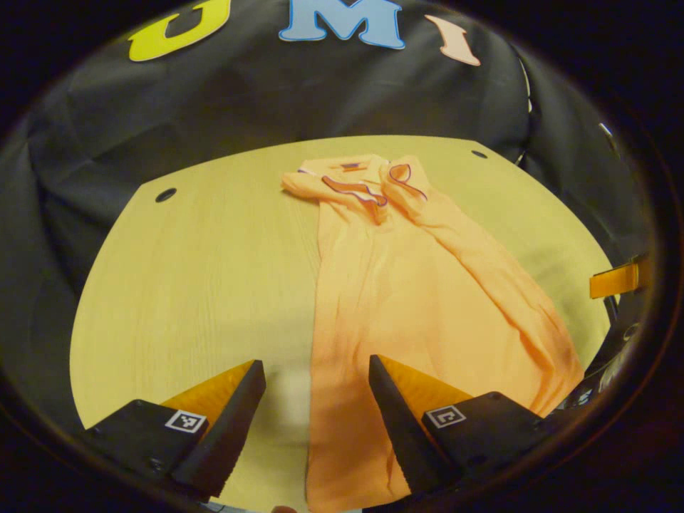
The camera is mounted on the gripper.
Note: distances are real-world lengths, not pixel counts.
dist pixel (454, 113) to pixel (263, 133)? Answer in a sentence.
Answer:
The real-world distance between pixel (454, 113) and pixel (263, 133) is approximately 68.5 cm.
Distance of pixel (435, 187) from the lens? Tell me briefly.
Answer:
Pixel (435, 187) is at a depth of 40.4 cm.
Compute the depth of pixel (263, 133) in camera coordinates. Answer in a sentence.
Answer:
From where the picture was taken, pixel (263, 133) is about 53.2 cm away.
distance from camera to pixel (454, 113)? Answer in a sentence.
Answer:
The estimated depth of pixel (454, 113) from the camera is 60.9 cm.
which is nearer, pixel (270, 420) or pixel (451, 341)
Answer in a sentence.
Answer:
Comparing pixel (270, 420) and pixel (451, 341), the smaller distance from the camera belongs to pixel (270, 420).
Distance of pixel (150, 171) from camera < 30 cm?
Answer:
No
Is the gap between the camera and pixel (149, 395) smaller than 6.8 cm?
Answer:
No
